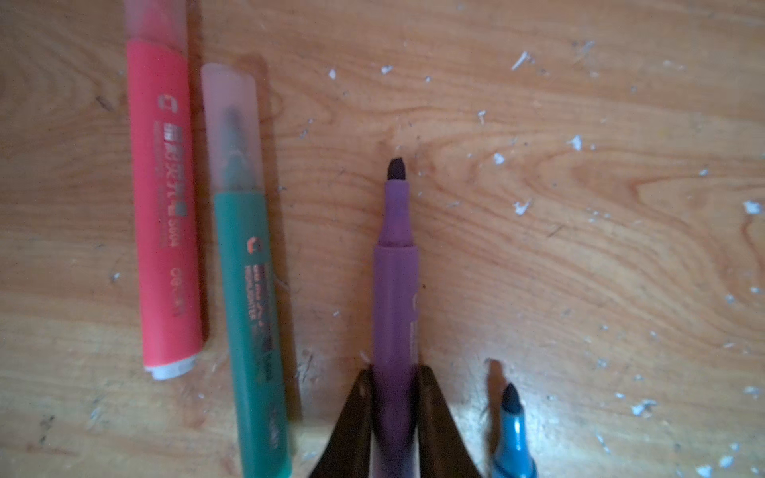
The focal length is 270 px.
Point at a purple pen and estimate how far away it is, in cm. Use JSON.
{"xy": [399, 354], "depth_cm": 8.3}
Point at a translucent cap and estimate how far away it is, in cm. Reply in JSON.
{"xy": [227, 83], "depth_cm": 8.6}
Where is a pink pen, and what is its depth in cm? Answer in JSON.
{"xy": [157, 63], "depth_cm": 8.3}
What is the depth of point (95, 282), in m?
0.10
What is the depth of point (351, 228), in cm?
9.6
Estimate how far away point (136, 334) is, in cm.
10.0
